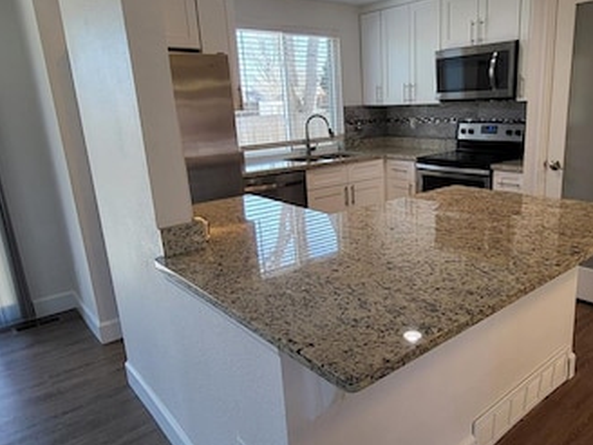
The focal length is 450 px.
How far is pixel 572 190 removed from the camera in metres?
2.69

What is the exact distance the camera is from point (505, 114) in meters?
3.70

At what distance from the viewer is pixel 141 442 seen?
2097mm

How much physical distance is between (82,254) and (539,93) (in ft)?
10.1

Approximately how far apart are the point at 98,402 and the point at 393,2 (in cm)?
381

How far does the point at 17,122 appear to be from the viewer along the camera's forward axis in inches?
132

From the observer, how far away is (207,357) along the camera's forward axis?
1.56 m

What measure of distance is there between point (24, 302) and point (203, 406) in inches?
89.4

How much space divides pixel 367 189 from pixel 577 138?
1.90 meters

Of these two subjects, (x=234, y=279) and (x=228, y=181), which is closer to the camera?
(x=234, y=279)

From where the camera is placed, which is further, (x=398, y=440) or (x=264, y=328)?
(x=398, y=440)

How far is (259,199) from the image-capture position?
232 cm

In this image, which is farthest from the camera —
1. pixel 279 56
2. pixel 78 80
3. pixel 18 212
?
pixel 279 56

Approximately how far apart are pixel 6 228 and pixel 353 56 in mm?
3181

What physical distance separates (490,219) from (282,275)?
87 centimetres

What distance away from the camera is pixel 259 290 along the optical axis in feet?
4.01

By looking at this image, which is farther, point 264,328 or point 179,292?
point 179,292

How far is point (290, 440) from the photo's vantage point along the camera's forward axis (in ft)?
3.82

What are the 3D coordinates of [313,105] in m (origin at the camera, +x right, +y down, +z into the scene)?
(0.21, -1.14, 4.43)

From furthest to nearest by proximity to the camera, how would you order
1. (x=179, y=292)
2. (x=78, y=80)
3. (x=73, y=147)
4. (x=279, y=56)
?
(x=279, y=56), (x=73, y=147), (x=78, y=80), (x=179, y=292)

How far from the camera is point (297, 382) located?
1.13 metres

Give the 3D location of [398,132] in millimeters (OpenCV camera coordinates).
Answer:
(1133, -970, 4750)

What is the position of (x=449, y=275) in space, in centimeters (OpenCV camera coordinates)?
(42, 15, 118)
